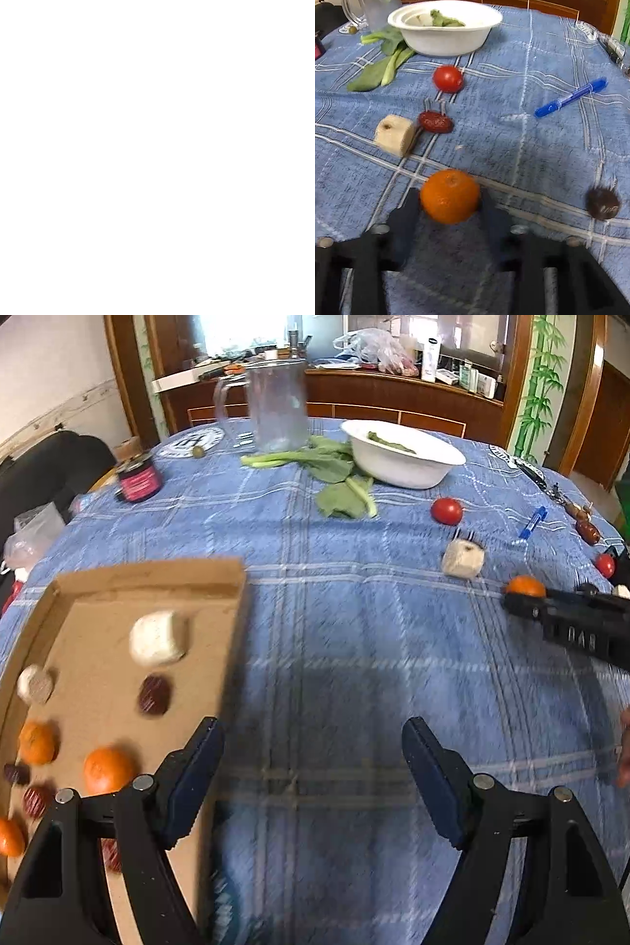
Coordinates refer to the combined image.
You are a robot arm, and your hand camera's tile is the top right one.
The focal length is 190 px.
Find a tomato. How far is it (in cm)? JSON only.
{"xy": [447, 79], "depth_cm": 17.5}
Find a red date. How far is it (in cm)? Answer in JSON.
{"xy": [435, 122], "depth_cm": 15.5}
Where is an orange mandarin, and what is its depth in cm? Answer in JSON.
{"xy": [449, 196], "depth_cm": 10.1}
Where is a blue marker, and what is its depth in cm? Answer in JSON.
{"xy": [570, 97], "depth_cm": 16.0}
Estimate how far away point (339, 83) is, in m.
0.22
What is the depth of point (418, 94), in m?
0.19
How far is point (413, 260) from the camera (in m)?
0.11
